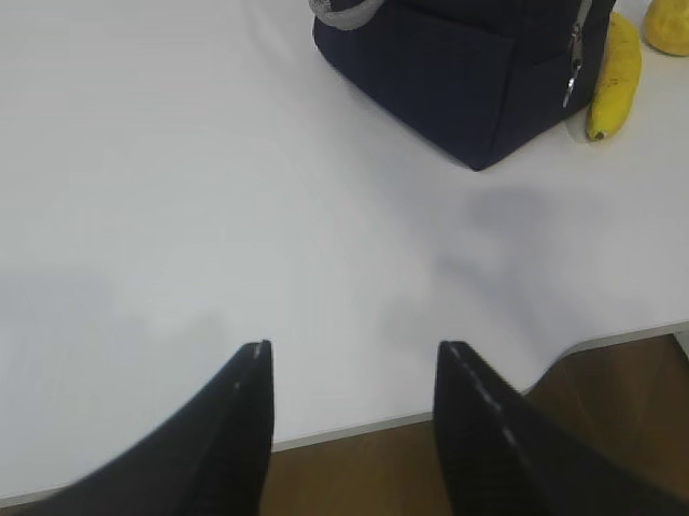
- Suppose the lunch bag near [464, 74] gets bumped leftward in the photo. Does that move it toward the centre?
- Yes
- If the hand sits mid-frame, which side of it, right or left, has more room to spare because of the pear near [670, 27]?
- Left
